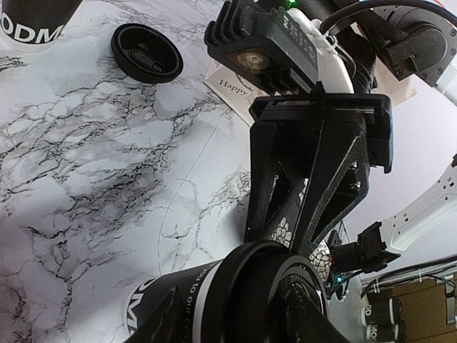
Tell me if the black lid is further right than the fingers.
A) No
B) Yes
A
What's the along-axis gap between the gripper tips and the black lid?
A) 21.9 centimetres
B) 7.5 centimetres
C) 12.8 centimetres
A
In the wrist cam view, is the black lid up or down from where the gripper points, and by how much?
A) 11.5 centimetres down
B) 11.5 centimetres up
B
